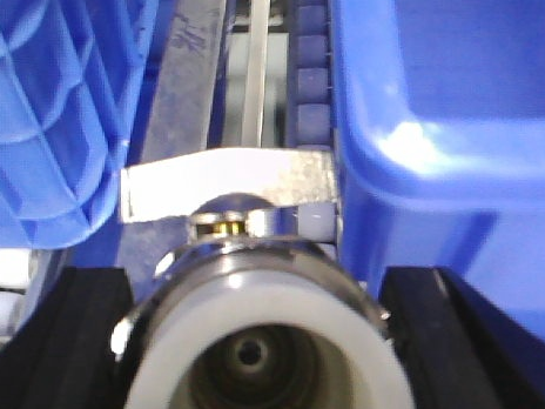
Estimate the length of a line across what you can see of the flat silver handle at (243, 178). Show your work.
Real size ~ 6.4 cm
Edge pixels: (119, 191), (333, 169)
Apparent size = sqrt((333 - 119)**2 + (191 - 169)**2) = 215 px
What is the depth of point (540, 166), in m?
0.16
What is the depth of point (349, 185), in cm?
19.7
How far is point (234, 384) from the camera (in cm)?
11.3
